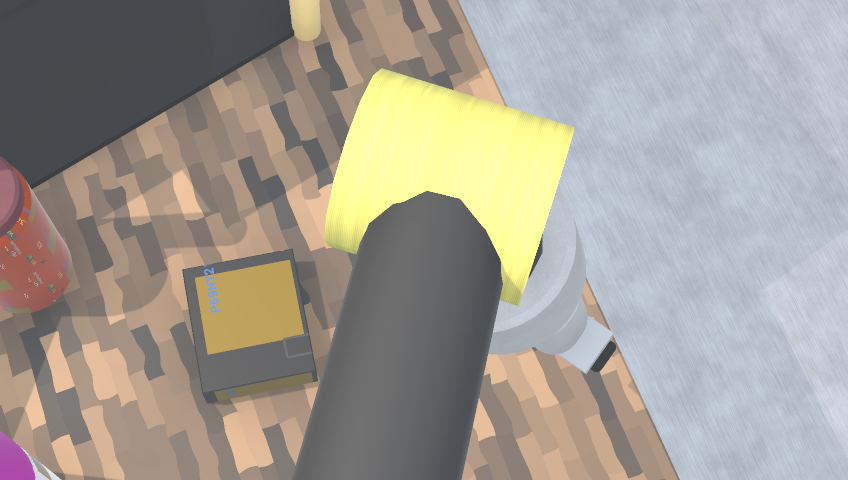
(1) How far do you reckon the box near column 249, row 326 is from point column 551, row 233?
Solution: roughly 36.1 cm
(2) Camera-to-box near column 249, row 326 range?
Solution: roughly 82.5 cm
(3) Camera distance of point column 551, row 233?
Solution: roughly 50.6 cm
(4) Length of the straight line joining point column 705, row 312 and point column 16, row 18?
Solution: roughly 96.6 cm
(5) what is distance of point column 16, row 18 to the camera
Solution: roughly 91.8 cm
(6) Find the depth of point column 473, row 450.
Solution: roughly 82.9 cm
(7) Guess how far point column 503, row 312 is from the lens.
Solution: roughly 50.2 cm
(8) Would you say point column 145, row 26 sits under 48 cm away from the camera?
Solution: no
